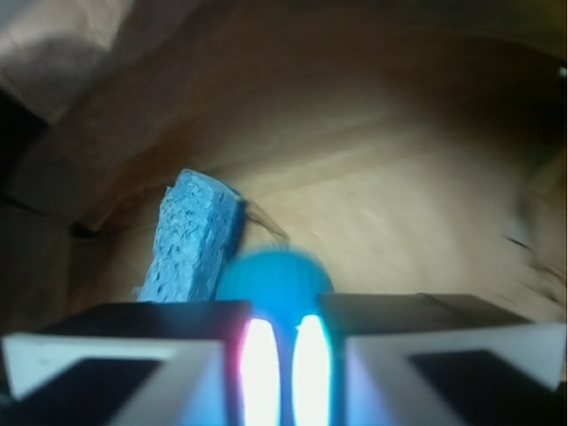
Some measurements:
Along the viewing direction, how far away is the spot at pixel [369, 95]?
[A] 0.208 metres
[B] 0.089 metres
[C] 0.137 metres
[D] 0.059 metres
[C] 0.137 metres

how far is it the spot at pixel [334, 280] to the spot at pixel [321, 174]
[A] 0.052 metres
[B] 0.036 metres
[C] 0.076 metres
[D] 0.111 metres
[A] 0.052 metres

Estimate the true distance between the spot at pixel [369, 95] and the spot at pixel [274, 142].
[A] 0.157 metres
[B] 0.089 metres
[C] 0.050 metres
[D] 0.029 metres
[C] 0.050 metres

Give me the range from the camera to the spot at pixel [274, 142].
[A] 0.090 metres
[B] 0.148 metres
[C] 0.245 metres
[B] 0.148 metres

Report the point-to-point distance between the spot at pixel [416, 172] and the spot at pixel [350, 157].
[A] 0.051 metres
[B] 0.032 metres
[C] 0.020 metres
[B] 0.032 metres

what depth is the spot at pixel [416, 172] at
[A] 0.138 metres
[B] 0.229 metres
[A] 0.138 metres

